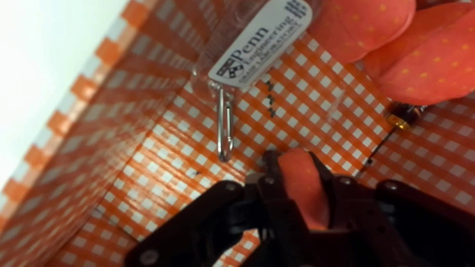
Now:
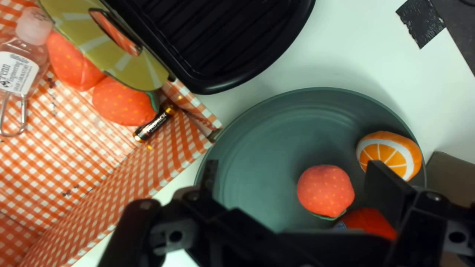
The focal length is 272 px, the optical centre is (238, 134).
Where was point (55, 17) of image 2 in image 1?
out of view
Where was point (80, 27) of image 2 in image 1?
out of view
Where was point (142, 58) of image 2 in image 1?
out of view
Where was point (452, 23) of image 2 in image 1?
out of view
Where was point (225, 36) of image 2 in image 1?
out of view
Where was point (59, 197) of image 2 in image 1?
hidden
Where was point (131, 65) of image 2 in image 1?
out of view
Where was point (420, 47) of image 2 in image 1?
out of view
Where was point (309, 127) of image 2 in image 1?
out of view
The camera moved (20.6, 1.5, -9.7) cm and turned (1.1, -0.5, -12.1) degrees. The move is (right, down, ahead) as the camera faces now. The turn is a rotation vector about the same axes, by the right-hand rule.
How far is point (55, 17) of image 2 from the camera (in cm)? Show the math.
In image 1: out of view, so can't triangulate
Depth by eye ≈ 13.8 cm
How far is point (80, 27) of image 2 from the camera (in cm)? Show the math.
In image 1: out of view, so can't triangulate
Depth by eye ≈ 14.6 cm
